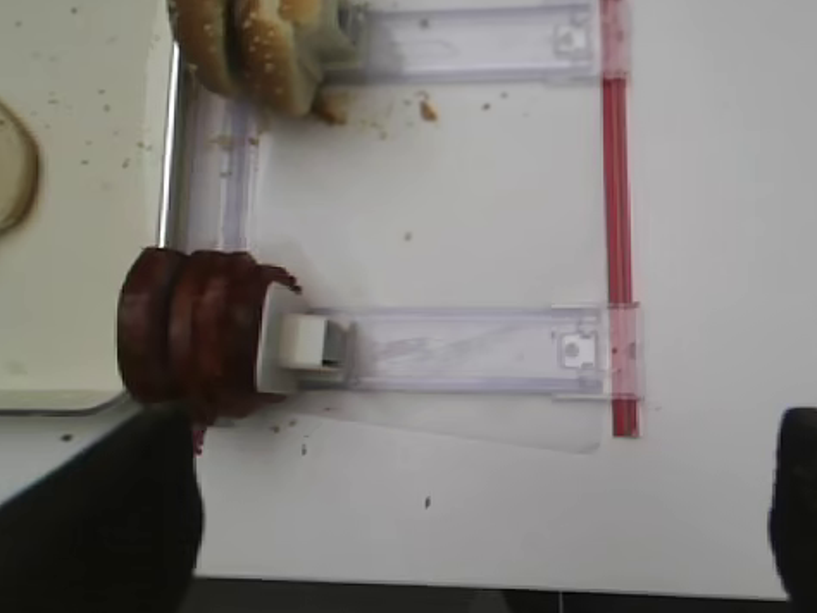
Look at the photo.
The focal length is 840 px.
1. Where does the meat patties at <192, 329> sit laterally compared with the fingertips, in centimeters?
Maybe 10.0 cm left.
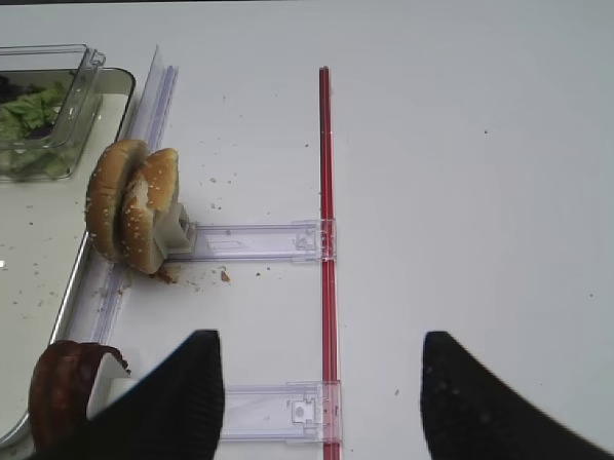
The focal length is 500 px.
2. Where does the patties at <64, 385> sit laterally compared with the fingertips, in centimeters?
Maybe 14.0 cm left.
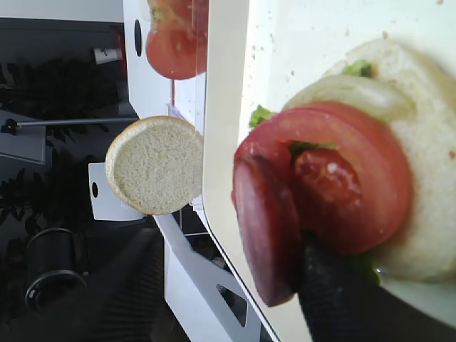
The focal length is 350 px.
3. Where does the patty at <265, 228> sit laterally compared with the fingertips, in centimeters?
Maybe 1.1 cm right.
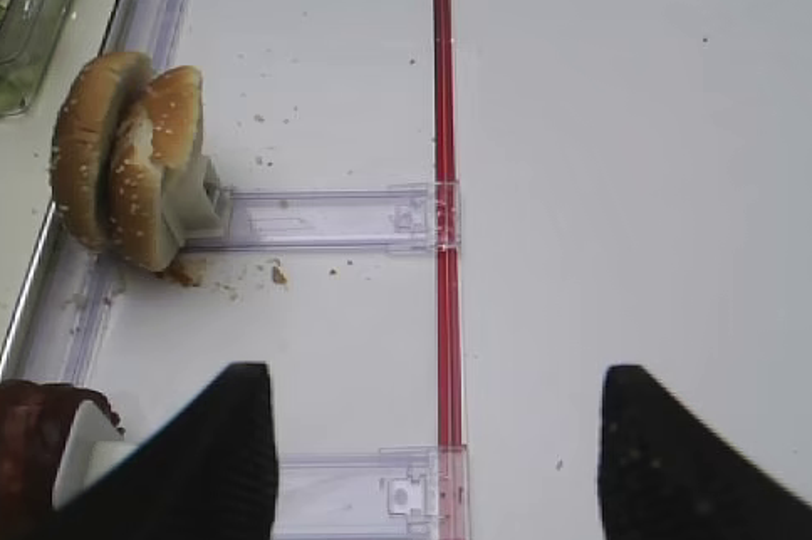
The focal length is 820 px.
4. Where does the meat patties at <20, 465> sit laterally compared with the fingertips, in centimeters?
Maybe 13.8 cm left.
